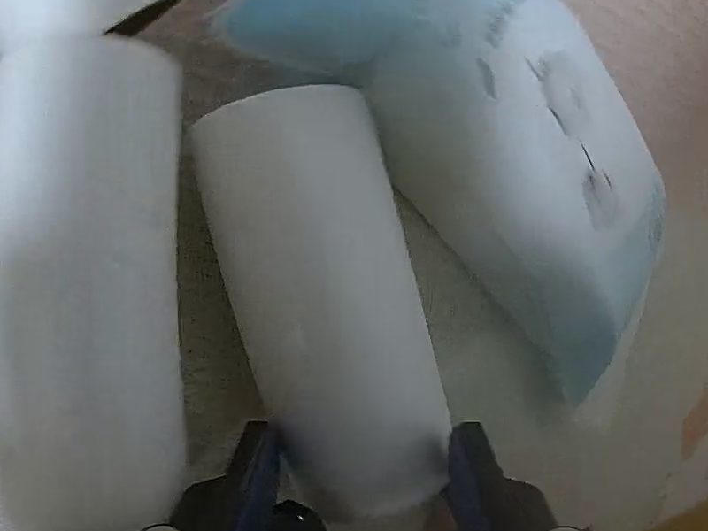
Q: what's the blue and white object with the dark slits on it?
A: looks like a soft wrapped pack
Q: The object at (317, 294) and the object at (525, 179): distance?
A: About 6.5 centimetres.
Q: Jaw opening for the object at (317, 294)?
A: About 4.2 centimetres across.
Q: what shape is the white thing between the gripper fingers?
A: a cylinder
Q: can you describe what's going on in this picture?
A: some plain white things and a pale item with blue on it are lying on a brownish surface. dark gripper fingers at the bottom are on either side of the white thing in the middle. the picture is a bit dim and blurry.
